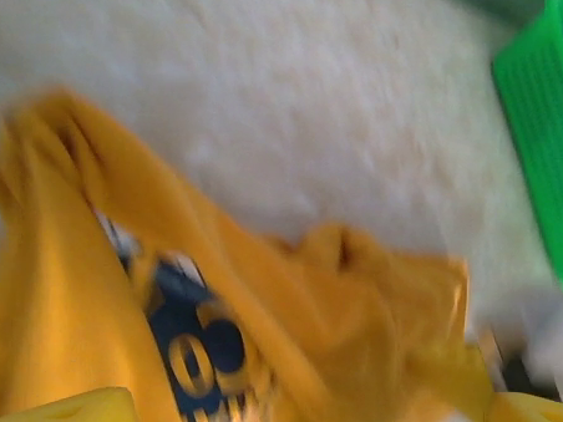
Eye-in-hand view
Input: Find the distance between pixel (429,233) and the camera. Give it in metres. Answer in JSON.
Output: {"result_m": 0.443}
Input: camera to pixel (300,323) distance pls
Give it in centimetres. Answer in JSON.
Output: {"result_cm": 27.2}
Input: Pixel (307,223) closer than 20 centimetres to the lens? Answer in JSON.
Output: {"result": false}
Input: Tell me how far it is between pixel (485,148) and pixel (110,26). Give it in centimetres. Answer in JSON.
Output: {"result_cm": 40.3}
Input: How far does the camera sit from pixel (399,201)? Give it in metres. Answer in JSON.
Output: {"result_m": 0.429}
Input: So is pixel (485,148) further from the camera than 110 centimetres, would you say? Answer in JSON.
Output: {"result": false}
